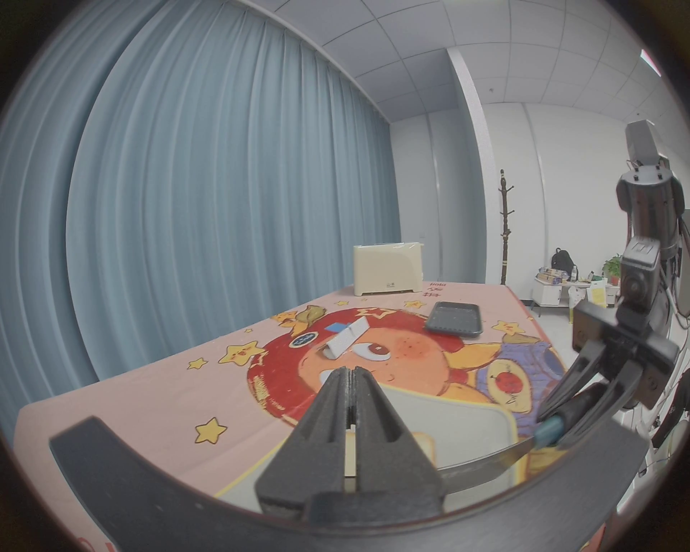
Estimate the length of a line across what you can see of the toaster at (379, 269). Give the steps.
Real size ≈ 22.2 cm
Endpoints: (353, 271), (422, 266)
Apparent size = √((422 − 353)² + (271 − 266)²) = 69 px
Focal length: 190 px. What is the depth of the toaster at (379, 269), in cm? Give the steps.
Distance = focal length × real size / apparent size = 190 × 22.2 / 69 = 61.1 cm
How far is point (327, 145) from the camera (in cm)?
133.2
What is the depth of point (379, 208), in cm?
213.0
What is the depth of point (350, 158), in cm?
160.8
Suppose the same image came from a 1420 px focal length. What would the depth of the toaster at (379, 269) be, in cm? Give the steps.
Distance = focal length × real size / apparent size = 1420 × 22.2 / 69 = 456.9 cm
